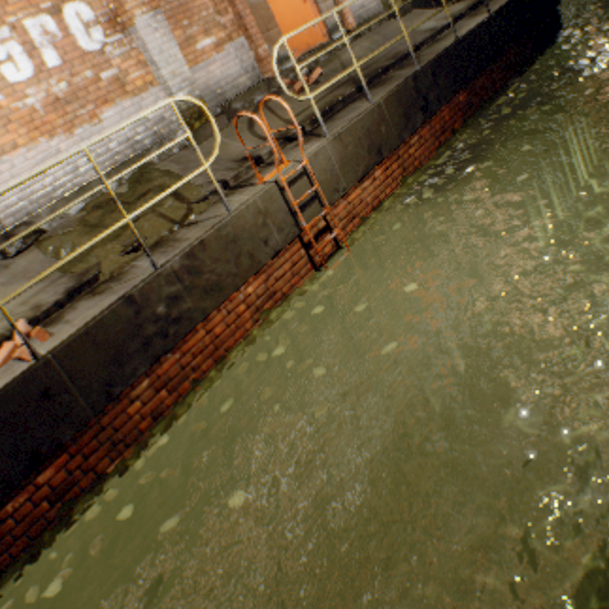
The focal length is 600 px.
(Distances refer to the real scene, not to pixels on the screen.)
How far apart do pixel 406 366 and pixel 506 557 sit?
8.02ft

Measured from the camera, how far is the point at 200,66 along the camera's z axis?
843cm

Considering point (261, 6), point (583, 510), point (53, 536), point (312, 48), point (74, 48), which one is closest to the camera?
point (53, 536)

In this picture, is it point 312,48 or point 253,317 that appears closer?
point 253,317

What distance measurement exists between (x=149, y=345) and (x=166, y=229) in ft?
4.78

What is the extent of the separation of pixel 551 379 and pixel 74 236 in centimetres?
691

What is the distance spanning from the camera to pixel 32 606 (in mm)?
5407

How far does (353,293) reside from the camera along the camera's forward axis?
7.65 meters

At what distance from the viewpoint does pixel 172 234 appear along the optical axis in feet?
21.6

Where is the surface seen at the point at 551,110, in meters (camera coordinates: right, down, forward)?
(4.89, -3.84, 11.15)

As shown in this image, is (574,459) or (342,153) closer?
(342,153)

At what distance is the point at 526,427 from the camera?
871 cm

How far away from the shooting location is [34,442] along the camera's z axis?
17.0 ft

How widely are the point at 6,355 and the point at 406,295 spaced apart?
16.1ft

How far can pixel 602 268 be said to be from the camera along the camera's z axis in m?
10.6

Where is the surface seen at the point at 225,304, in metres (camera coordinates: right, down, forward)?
(-0.80, -0.05, 6.37)

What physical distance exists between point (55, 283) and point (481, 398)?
19.8 ft

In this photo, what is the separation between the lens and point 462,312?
9308 millimetres

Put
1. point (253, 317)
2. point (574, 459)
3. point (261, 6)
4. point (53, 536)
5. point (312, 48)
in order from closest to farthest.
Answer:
point (53, 536) < point (253, 317) < point (574, 459) < point (261, 6) < point (312, 48)

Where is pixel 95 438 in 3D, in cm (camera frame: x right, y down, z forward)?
(-177, 108, 559)

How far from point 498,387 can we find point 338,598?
365 cm

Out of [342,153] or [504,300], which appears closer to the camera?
[342,153]

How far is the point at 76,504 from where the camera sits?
5.54 metres
